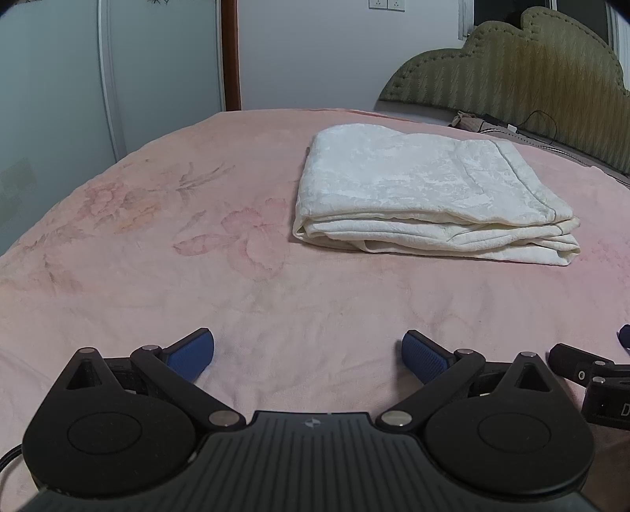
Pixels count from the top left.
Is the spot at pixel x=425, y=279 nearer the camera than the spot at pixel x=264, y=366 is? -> No.
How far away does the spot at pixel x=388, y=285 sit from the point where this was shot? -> 17.7 cm.
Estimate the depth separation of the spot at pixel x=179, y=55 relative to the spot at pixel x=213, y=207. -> 66.7 cm.
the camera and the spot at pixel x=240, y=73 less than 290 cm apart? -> Yes.
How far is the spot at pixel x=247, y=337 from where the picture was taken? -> 14.4 cm.
